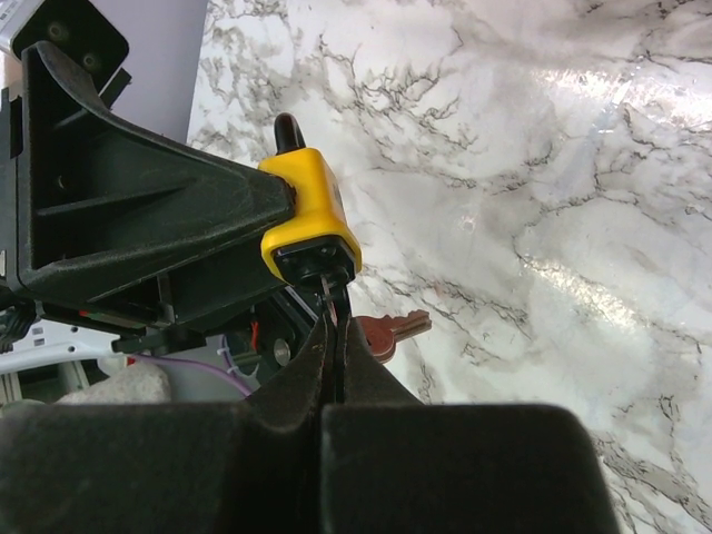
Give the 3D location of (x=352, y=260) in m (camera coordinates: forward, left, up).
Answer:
(0.146, 0.002, 0.003)

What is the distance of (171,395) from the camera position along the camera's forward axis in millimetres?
747

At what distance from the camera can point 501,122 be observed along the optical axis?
0.916ft

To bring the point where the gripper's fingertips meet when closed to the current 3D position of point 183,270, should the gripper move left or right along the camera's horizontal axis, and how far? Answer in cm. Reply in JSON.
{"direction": "left", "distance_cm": 7.1}

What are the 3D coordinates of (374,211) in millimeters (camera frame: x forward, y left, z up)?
(369, -13, 48)

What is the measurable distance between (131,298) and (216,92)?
458 millimetres

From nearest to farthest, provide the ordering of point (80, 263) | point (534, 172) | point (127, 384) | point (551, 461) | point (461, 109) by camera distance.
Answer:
point (551, 461) < point (80, 263) < point (534, 172) < point (461, 109) < point (127, 384)

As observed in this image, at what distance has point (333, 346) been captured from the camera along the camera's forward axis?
4.52 inches

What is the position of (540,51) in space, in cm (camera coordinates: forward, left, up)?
(25.7, -10.8, 12.9)

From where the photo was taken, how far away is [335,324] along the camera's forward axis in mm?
137

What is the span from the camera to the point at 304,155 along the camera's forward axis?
0.465ft

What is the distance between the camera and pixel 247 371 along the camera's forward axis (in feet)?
1.810

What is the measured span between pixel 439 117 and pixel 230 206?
0.222m

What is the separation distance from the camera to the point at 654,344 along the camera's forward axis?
0.229 m

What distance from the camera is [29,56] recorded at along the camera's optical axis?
0.508ft

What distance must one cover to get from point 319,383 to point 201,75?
1.954ft

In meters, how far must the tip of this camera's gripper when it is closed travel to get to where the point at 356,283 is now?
0.243

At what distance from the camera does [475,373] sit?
310mm

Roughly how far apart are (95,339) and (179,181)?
333mm

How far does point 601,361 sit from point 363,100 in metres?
0.264

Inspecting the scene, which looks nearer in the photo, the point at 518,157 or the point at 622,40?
the point at 622,40

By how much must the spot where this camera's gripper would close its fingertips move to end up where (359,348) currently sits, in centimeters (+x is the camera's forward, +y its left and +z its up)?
(-3.7, -0.6, -0.1)

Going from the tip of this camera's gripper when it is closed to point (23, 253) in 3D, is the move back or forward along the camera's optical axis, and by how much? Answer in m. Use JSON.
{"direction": "back", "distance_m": 0.023}

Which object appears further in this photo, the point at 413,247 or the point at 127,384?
the point at 127,384

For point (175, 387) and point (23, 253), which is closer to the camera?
point (23, 253)

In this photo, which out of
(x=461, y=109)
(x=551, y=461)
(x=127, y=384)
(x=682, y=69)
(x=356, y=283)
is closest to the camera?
(x=551, y=461)
